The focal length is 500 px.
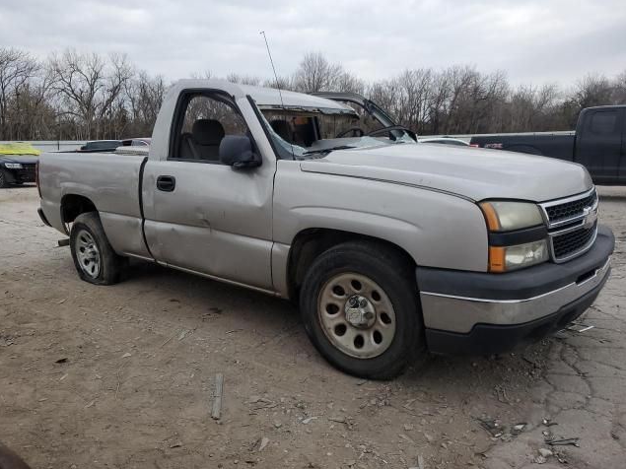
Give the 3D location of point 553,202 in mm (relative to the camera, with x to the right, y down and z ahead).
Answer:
(1357, -181, 2845)

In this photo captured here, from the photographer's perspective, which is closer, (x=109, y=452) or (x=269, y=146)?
(x=109, y=452)

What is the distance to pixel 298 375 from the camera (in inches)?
129

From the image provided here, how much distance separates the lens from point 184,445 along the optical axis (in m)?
2.57

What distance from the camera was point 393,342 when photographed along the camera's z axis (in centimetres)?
297

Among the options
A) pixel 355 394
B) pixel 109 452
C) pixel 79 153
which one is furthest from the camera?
pixel 79 153

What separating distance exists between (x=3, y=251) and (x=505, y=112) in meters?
52.0

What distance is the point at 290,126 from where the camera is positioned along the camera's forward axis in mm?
4027

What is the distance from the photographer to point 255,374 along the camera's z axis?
10.8ft

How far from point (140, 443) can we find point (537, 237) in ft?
7.69

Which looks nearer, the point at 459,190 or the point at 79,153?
the point at 459,190

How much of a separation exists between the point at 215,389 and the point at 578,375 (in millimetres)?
2284

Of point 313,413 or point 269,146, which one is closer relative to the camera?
point 313,413

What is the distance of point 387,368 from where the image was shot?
3.03 meters

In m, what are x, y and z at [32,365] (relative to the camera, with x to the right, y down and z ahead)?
(-1.94, 0.90, 3.48)

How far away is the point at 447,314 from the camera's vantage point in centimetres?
273

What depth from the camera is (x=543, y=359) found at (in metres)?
3.42

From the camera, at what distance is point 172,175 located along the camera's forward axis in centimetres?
403

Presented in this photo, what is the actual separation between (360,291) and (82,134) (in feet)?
151

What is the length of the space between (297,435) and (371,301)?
89 cm

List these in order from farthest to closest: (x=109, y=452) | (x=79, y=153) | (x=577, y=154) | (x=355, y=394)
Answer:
(x=577, y=154)
(x=79, y=153)
(x=355, y=394)
(x=109, y=452)

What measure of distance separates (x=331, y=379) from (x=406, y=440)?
28.5 inches

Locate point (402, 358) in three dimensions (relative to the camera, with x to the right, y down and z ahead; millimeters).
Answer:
(528, 728, 2965)
